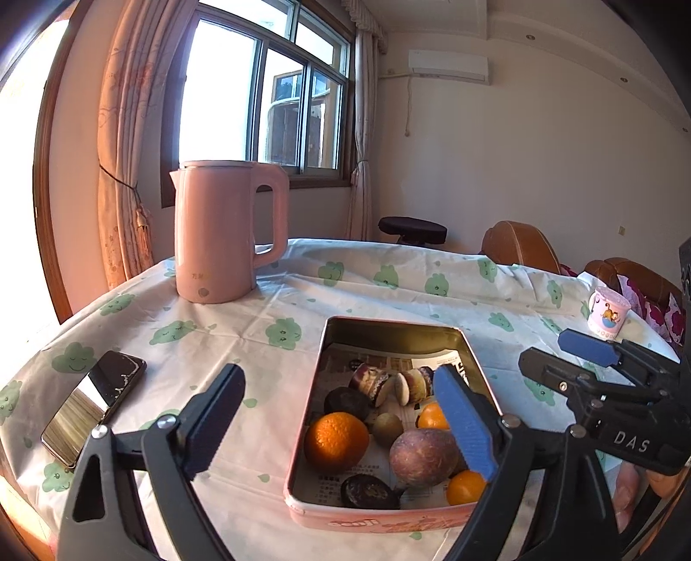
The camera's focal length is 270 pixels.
Operator: Find the real distance, not the image one, between the pink metal tin seen at (375, 520) and the point at (198, 126).
Robot: 55.8 inches
Operator: Find the real distance, not the image one, between the point at (552, 292) and the pink kettle seen at (225, 233).
Robot: 24.3 inches
Operator: Find the real distance, not the image one, between the purple passion fruit seen at (423, 457) and the kiwi seen at (387, 427).
Robot: 2.2 inches
Operator: Find the real distance, not the image one, between the point at (468, 206) and the point at (221, 269).
Robot: 96.4 inches
Operator: Find the real distance, not the image one, between the point at (332, 126) and the point at (179, 171).
Robot: 85.2 inches
